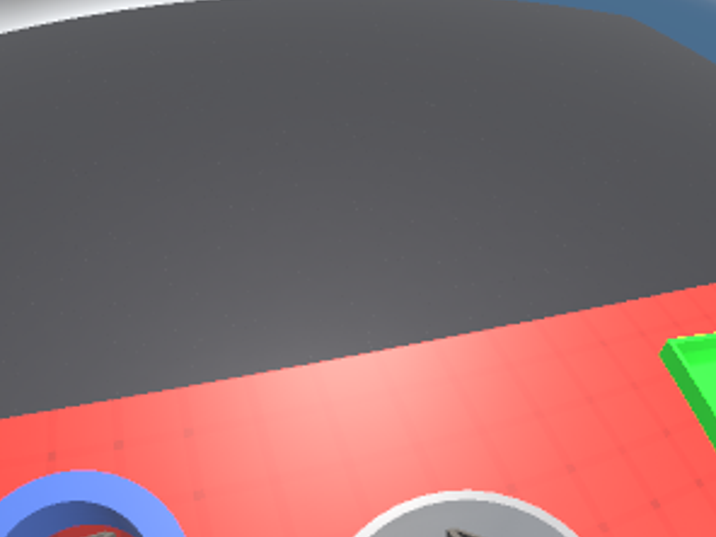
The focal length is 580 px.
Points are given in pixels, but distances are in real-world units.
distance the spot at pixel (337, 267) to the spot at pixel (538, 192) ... 87 centimeters
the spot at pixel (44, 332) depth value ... 131 centimeters
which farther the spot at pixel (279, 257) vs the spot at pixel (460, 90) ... the spot at pixel (460, 90)
